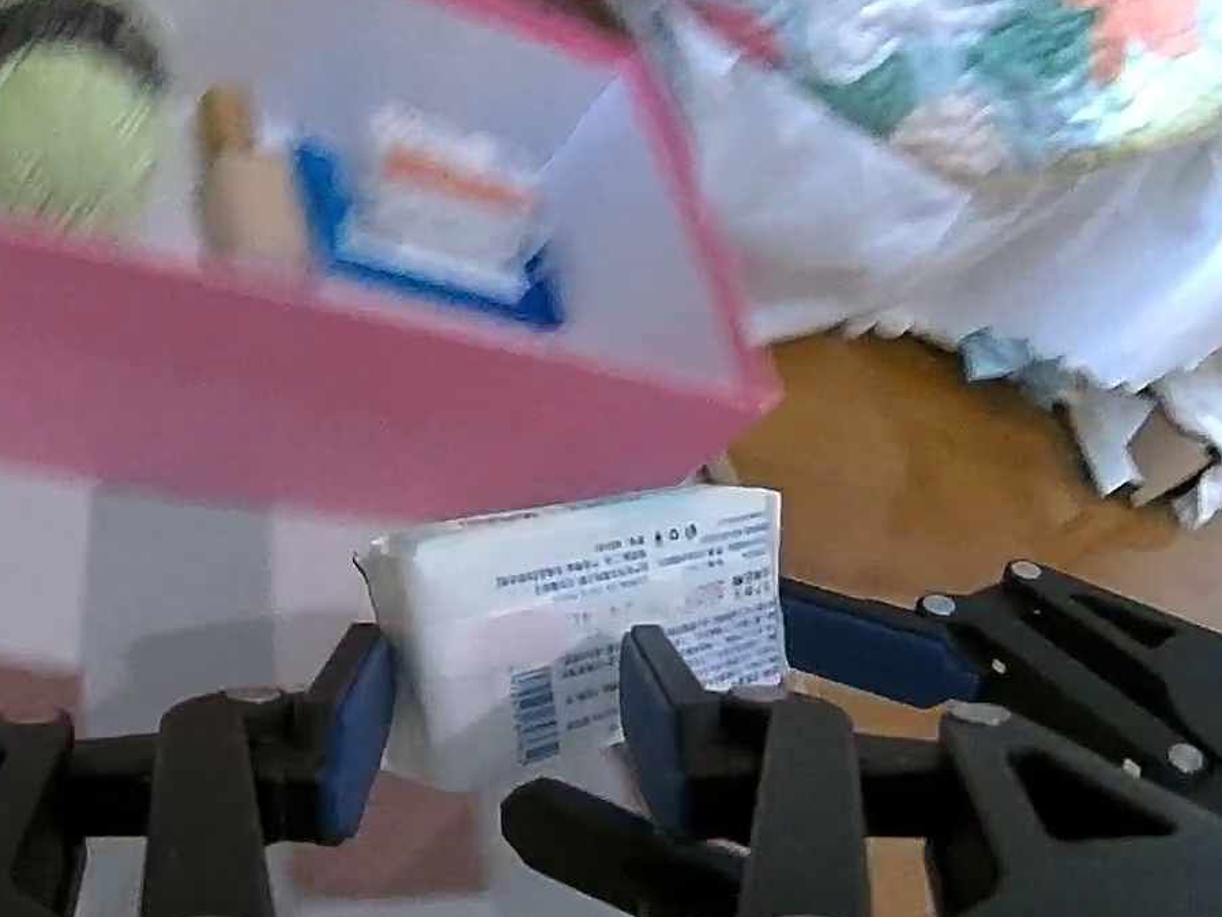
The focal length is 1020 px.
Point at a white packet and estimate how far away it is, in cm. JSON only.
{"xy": [507, 613], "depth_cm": 14.2}
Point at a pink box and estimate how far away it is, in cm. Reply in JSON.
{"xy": [136, 367], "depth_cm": 27.3}
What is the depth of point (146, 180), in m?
0.335
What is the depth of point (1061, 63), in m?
0.426
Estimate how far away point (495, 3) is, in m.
0.425
